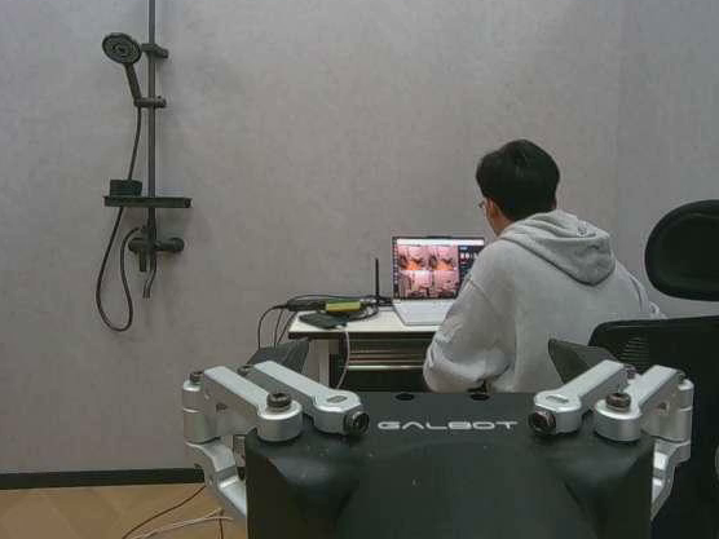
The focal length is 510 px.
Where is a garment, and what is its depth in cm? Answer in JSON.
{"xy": [547, 281], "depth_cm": 104.1}
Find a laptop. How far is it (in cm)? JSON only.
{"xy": [429, 266], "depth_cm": 185.4}
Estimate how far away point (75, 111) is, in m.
1.90
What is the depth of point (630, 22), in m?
2.01
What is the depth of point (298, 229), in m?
2.00
